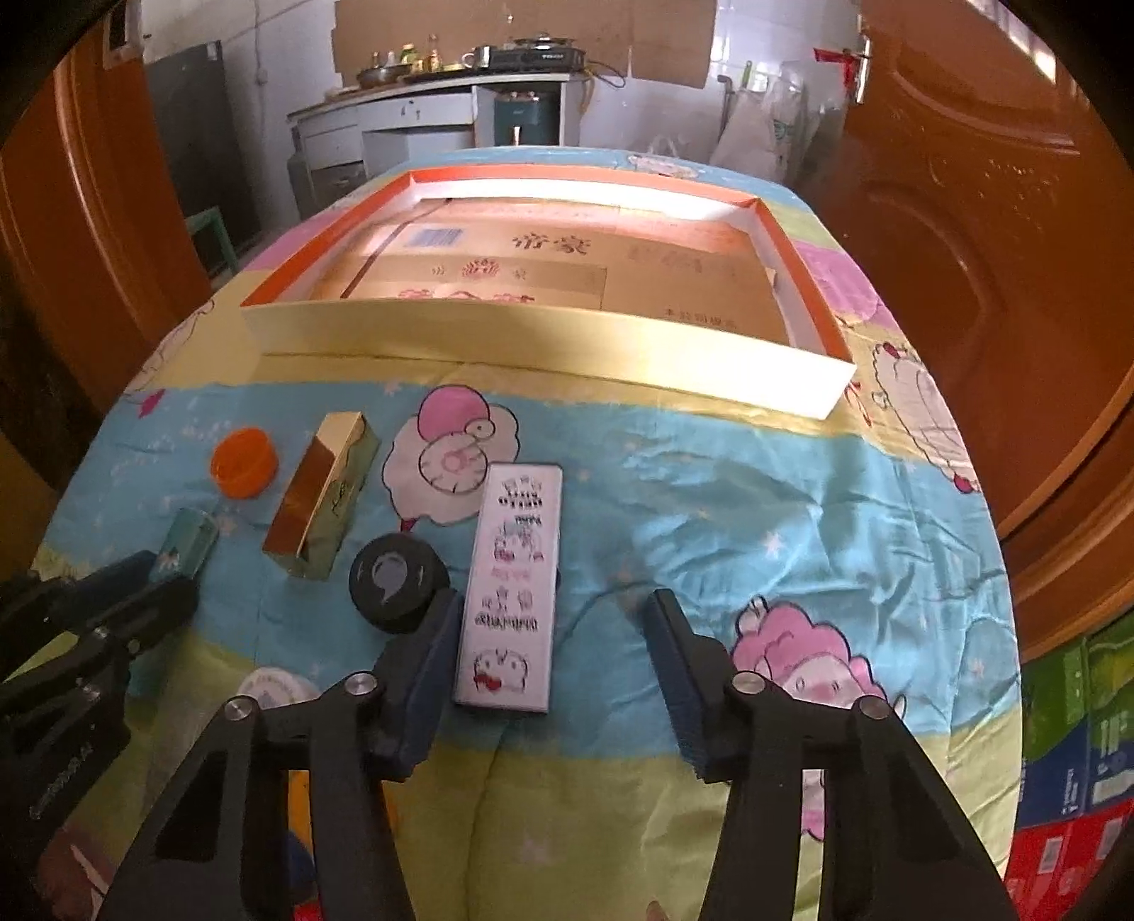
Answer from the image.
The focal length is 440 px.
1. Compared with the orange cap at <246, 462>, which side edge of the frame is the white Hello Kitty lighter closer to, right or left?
right
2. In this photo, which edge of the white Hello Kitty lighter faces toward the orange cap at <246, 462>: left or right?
left
